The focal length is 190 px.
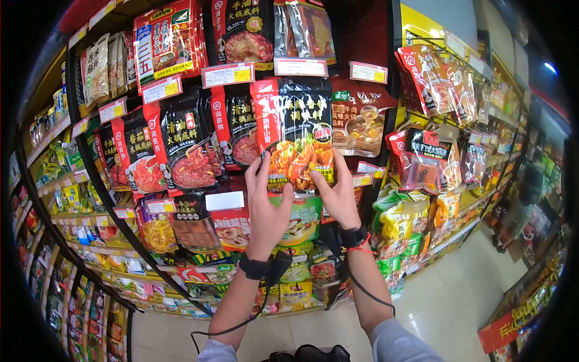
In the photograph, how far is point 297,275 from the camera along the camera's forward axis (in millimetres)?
785

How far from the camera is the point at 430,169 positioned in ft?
1.28

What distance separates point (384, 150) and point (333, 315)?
47.77 inches

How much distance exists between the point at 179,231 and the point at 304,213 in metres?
0.44

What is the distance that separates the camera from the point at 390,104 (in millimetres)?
397

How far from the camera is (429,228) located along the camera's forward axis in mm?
591

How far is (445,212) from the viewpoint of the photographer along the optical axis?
51.6 cm

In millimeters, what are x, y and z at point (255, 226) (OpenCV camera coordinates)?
(-61, 71, 287)

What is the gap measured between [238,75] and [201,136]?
0.15 m

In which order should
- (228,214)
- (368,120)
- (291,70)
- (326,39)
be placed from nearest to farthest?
(291,70), (326,39), (368,120), (228,214)

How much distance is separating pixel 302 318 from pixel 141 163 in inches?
53.51

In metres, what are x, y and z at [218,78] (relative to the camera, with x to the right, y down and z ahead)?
(-0.136, -0.185, 0.280)

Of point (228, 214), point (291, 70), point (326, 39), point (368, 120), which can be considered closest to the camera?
point (291, 70)

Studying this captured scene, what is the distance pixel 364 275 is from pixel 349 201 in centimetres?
14.6

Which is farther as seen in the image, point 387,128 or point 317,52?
point 387,128

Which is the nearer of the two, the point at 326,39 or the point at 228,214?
the point at 326,39

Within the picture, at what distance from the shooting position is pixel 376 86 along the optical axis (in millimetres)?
382

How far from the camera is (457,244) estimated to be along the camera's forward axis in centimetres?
116.6

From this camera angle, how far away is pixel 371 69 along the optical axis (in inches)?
12.60

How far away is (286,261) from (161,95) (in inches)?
15.35

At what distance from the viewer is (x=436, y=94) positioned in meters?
0.28

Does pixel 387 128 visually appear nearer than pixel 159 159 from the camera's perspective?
No

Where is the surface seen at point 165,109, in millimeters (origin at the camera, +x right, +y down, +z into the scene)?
(-272, -154, 306)
